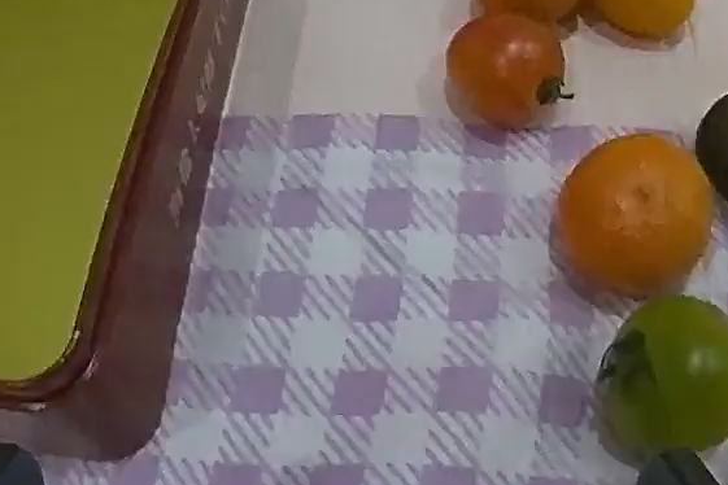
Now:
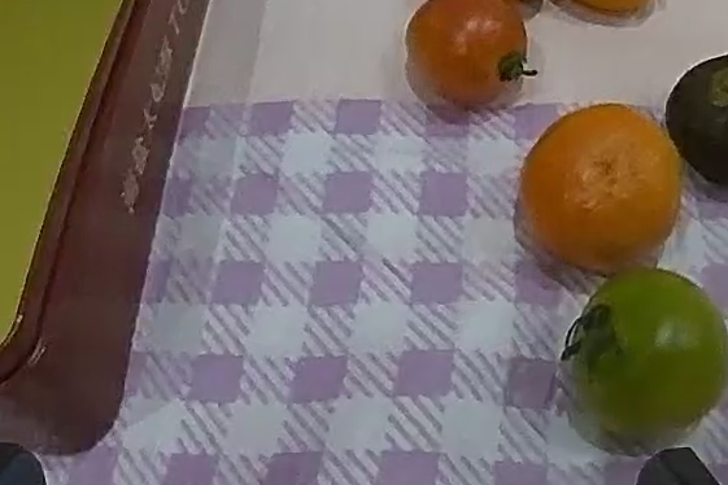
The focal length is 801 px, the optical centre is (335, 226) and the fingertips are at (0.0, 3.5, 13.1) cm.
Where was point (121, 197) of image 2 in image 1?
[168, 209]
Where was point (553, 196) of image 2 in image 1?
[591, 222]
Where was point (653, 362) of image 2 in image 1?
[684, 389]
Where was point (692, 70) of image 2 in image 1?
[722, 99]
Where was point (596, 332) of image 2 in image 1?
[629, 357]
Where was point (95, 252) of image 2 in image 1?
[143, 263]
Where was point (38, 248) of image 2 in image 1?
[93, 261]
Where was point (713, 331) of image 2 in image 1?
out of view
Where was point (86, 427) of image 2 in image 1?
[128, 435]
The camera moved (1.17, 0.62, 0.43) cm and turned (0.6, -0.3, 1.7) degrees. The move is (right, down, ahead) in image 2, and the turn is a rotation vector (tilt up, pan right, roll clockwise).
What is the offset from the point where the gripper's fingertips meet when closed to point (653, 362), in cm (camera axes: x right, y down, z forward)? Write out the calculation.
Same point in image 1: (684, 389)
Lens distortion: too large to triangulate
Depth by eye ≈ 15.0 cm
Right of the camera ≈ 6.4 cm
Down from the camera ≈ 2.7 cm
Offset = (right, down, depth) - fingertips = (6.4, 2.7, 15.0) - (0.0, 3.5, 13.1) = (6.4, -0.8, 1.9) cm
Is that point where the fingertips would close? no
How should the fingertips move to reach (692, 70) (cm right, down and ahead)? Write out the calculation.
Same point in image 1: (722, 99)
Lens distortion: too large to triangulate
Depth by eye ≈ 20.2 cm
Right of the camera ≈ 9.8 cm
Down from the camera ≈ -4.3 cm
Offset = (right, down, depth) - fingertips = (9.8, -4.3, 20.2) - (0.0, 3.5, 13.1) = (9.8, -7.8, 7.1) cm
Is that point where the fingertips would close? no
